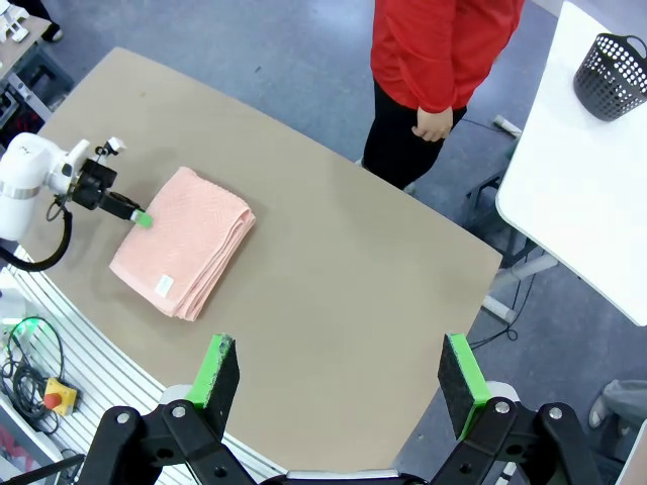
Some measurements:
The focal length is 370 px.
1. camera to the spot at (x=417, y=188) distance pls
(in metres) Digits only.
1.78
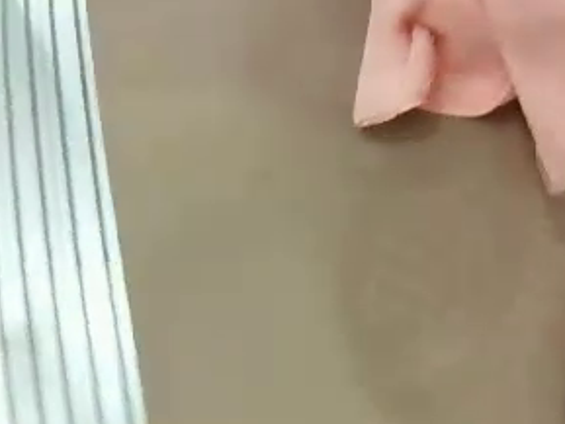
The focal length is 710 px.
2. camera to the spot at (x=77, y=350) distance pls
(in metres) Digits only.
0.70
